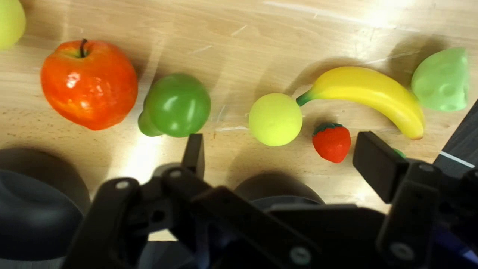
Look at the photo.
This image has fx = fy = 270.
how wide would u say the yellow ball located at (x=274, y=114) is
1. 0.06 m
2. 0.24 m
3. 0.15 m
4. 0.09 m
1.
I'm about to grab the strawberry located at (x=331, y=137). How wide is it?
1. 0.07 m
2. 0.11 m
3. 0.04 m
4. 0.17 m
3.
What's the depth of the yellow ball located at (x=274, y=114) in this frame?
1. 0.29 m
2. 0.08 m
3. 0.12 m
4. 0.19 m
1.
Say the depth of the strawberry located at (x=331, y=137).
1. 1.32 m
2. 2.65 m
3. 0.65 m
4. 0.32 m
4.
